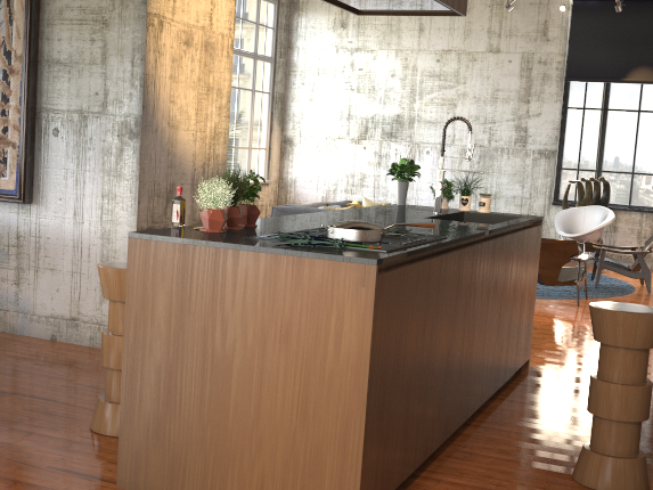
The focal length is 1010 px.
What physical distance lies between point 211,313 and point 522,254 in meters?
3.63

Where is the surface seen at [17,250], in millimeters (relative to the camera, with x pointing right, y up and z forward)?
(-2549, -42, 8216)

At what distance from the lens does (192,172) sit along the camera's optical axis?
28.0 ft

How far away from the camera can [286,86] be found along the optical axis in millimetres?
19295

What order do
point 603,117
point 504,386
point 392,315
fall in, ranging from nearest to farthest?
1. point 392,315
2. point 504,386
3. point 603,117

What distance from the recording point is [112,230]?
7876 mm

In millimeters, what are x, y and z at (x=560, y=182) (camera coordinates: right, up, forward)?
(4026, 1072, 17704)

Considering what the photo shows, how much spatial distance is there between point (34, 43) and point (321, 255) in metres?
4.51

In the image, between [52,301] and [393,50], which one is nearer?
[52,301]

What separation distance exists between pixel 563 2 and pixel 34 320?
39.9 feet

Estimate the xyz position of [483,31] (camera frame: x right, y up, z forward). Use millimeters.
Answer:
(2747, 3743, 17908)

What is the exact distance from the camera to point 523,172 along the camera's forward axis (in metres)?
17.8

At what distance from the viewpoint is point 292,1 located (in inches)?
754

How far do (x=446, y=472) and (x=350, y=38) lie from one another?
1418 centimetres

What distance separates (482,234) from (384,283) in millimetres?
1948

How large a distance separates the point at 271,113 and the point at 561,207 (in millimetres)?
5563

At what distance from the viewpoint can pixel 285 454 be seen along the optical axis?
456 centimetres

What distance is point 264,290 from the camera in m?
4.53

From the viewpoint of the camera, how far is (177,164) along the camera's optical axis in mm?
8297

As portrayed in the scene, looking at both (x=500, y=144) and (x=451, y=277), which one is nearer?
(x=451, y=277)

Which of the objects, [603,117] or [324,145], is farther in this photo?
[324,145]

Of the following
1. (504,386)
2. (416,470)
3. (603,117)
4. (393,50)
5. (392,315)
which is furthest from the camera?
(393,50)

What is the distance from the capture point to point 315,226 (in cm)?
585
